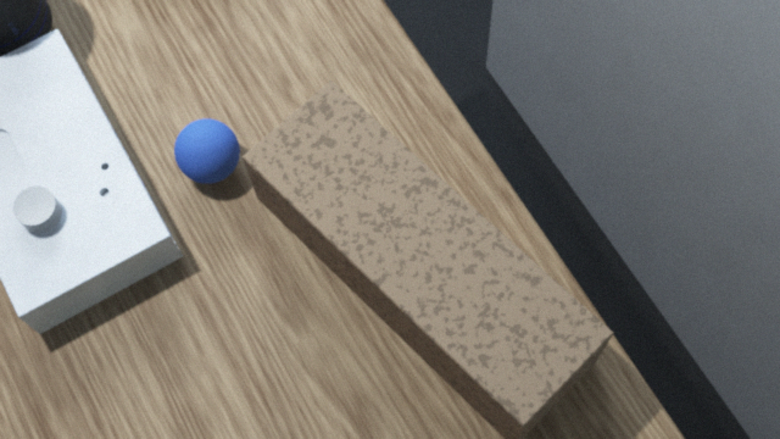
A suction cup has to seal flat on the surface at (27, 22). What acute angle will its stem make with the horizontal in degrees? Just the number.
0
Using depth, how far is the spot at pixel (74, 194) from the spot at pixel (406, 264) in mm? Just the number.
206
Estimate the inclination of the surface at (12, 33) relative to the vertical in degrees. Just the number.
0
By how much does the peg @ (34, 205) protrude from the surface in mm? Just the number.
12
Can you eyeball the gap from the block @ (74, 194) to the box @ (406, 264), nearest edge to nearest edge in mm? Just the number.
57
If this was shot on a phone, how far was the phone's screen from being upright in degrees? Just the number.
68
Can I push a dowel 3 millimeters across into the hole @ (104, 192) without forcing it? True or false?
True
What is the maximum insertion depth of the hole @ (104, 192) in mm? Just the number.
5
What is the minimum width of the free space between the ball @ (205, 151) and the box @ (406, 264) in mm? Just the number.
18
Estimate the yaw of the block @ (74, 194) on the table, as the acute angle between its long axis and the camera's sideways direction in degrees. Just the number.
60
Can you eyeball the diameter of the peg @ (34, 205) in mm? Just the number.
25
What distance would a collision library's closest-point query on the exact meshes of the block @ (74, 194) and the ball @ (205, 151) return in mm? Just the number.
24
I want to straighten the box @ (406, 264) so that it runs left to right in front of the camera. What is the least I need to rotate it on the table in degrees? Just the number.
45
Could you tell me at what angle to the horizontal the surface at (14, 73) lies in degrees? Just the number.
0
